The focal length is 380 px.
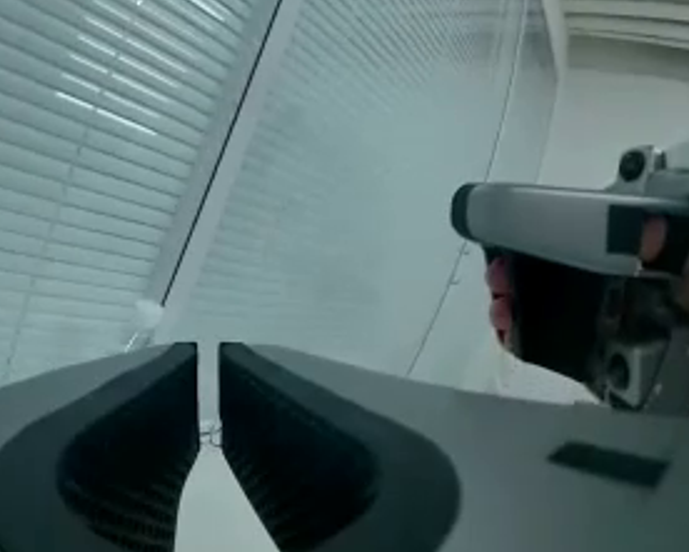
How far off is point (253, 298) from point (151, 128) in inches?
13.03

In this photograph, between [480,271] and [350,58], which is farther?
[480,271]

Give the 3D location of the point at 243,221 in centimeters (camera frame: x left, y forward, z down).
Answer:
(13.9, 52.1, -7.4)

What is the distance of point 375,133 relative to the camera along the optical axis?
69.7 centimetres

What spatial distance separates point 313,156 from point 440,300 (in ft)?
2.819

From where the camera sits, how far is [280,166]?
534 millimetres

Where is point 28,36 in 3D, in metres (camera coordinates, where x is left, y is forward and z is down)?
(0.268, 0.204, -0.204)

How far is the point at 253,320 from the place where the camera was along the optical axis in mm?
638

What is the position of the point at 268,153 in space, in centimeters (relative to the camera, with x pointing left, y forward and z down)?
(10.0, 50.4, -16.9)

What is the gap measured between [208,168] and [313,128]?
20.6cm

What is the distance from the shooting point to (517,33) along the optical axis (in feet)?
3.985

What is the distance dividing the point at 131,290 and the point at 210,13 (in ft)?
1.191

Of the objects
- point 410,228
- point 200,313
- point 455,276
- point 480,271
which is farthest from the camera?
point 480,271

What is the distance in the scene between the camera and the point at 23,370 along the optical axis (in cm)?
35.3

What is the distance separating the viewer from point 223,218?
490 millimetres

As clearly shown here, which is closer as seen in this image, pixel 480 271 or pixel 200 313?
pixel 200 313

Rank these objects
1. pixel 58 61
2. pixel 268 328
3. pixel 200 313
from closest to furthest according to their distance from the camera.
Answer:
pixel 58 61, pixel 200 313, pixel 268 328

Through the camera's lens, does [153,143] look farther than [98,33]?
Yes

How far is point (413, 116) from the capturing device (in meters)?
0.786

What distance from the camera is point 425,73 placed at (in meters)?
0.776

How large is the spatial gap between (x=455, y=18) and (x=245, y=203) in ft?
2.397

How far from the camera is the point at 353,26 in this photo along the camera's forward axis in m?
0.544

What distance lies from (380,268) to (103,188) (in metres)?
0.666
